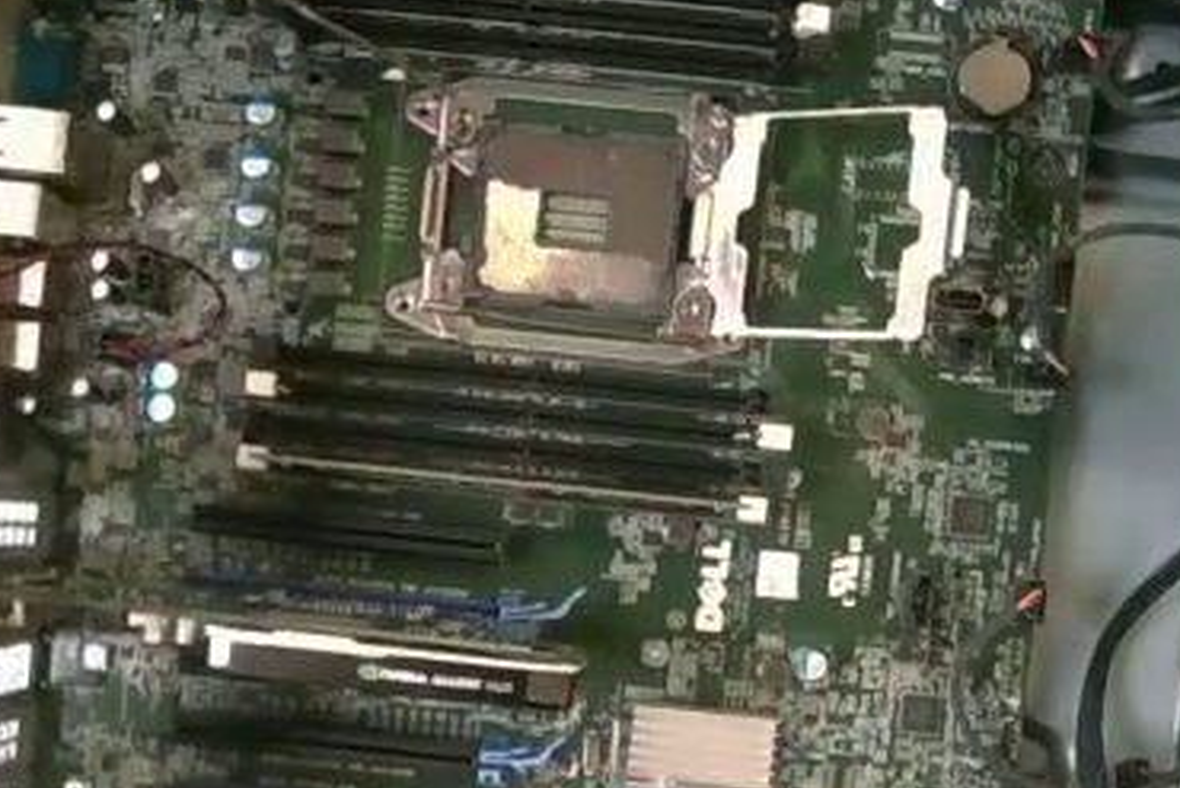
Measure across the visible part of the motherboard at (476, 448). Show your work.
True span: about 29.0 cm
Endpoints: (45, 410), (1042, 498)
Apparent span = sqrt((1042 - 45)^2 + (498 - 410)^2) = 1001 px
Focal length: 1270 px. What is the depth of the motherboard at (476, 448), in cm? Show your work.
Depth = focal length * true span / apparent span = 1270 * 29.0 / 1001 = 36.8 cm
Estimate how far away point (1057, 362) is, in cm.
35.5
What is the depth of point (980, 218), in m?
0.36
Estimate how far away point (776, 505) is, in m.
0.36
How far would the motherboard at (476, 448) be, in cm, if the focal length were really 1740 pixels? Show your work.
Depth = focal length * true span / apparent span = 1740 * 29.0 / 1001 = 50.4 cm
